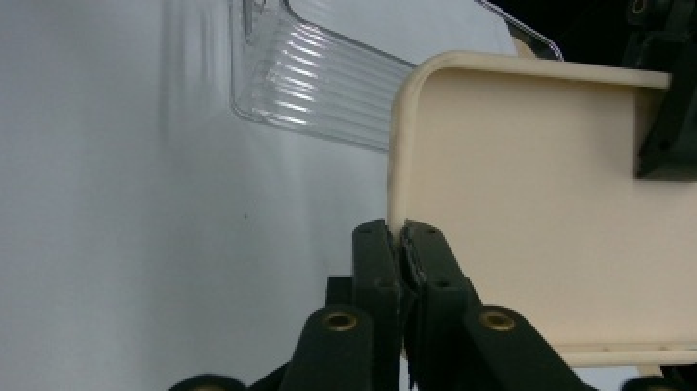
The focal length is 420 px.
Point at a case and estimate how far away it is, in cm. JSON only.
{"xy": [547, 193], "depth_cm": 11.8}
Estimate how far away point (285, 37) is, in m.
0.191
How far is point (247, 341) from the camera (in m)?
0.186
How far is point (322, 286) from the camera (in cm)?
21.9
